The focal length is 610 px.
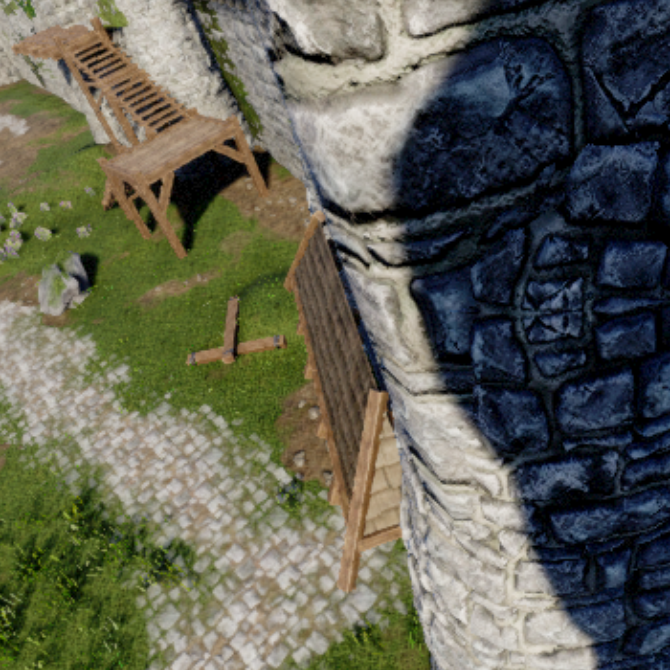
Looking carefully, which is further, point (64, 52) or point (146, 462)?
point (64, 52)

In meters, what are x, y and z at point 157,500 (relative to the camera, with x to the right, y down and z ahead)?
(-4.04, 3.85, 14.25)

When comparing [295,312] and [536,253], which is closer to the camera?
[536,253]

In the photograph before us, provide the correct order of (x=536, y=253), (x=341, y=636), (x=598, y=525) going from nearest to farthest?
(x=536, y=253) → (x=598, y=525) → (x=341, y=636)

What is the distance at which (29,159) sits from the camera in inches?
1490

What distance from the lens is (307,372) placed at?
9566 mm

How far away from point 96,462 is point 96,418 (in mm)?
1764

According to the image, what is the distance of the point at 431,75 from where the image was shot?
2.16 metres

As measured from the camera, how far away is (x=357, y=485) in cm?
641

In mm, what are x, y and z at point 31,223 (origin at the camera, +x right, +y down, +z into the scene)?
(-13507, -4940, 28867)

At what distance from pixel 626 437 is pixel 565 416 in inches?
16.2

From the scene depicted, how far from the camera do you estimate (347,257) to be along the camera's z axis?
2.90 m

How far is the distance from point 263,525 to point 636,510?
1032cm

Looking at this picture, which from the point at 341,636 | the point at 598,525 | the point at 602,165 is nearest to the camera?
the point at 602,165

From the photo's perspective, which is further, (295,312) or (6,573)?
(295,312)

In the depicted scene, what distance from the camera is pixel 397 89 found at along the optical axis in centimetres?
217

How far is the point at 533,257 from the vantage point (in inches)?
103

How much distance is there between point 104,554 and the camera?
44.4ft

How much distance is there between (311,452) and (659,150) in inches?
475

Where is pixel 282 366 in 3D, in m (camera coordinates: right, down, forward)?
(-1.36, 0.88, 16.54)

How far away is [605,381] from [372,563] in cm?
930

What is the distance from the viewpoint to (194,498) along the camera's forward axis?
45.7ft

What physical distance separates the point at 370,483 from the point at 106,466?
11.3 metres
